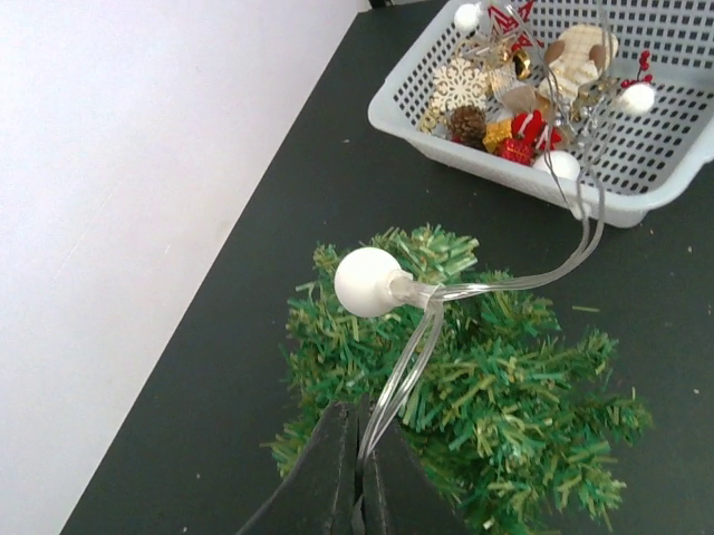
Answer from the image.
### Claim one: the round white bulb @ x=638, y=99 is bigger than the white ball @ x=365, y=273. Claim two: the white ball is bigger than the round white bulb. Which claim is true, claim two or claim one?
claim one

### Sliding the white basket @ x=658, y=151 straight sideways out of the frame, which way is the shorter trip, left or right?
right

### Would a computed width ratio of the round white bulb over the white ball above one be a mistake?
no

### Exchanging the white ball with the round white bulb, does the round white bulb travel toward the image's left or right side?
left

### If the white ball is ranked as less distant from the camera than the round white bulb, is that ranking correct or wrong?
correct

### In which direction, right or left, would the round white bulb travel across the frame if it were taken away from the middle?
right

